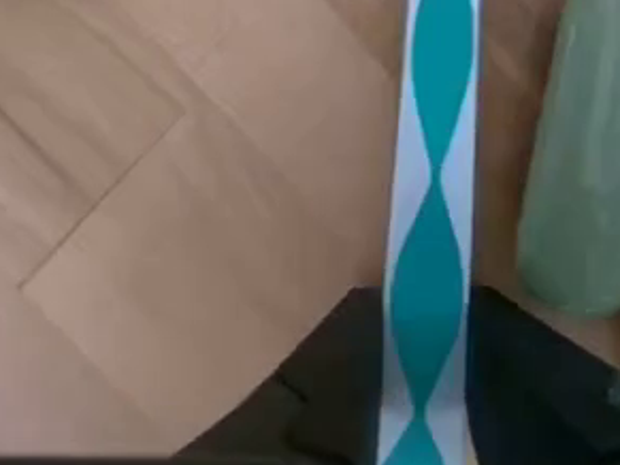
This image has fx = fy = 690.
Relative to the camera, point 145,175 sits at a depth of 9.2 centimeters.
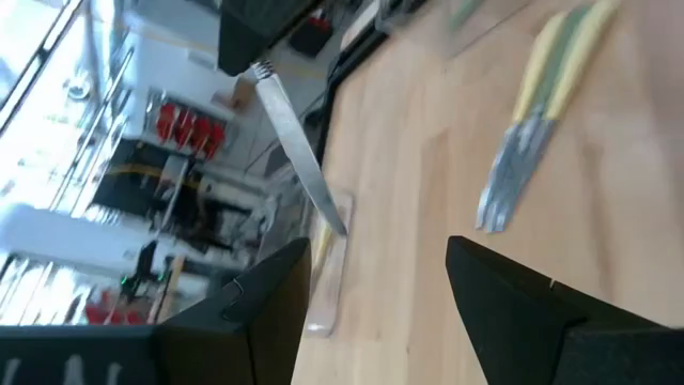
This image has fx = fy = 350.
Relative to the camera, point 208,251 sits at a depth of 327.5 centimeters.
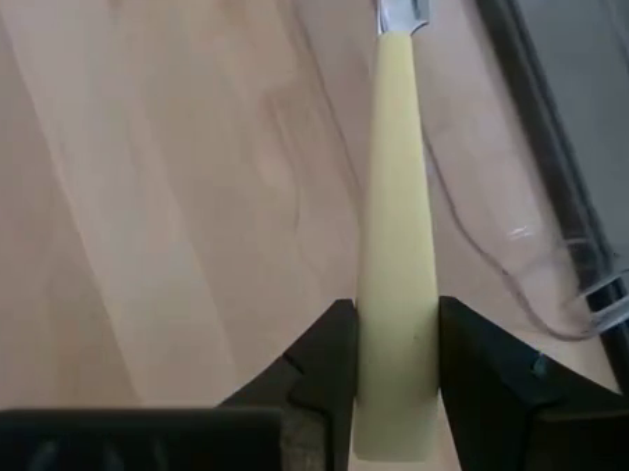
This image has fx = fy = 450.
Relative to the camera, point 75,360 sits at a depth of 20.7 centimeters.
